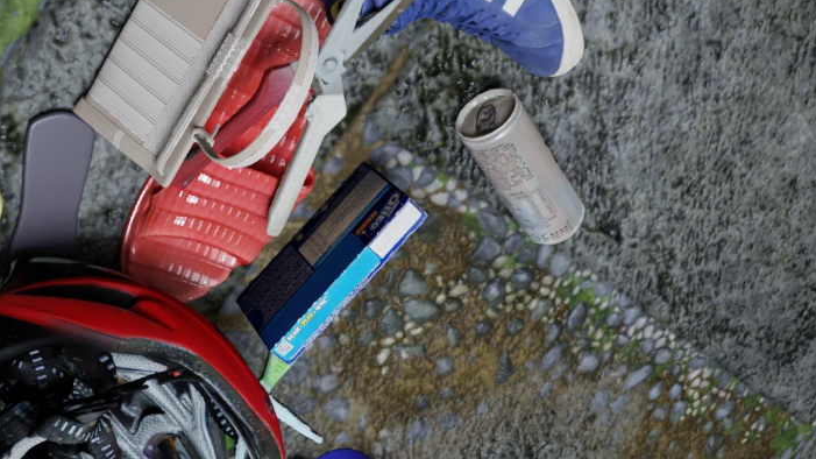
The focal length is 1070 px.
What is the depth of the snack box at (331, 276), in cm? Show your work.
Endpoints: (397, 187), (259, 336)
Real size ≈ 15.1 cm
Size in the image = √((397 - 259)² + (336 - 187)²) = 203 px
Distance from the camera = focal length · real size / size in the image = 1070 · 15.1 / 203 = 79.6 cm
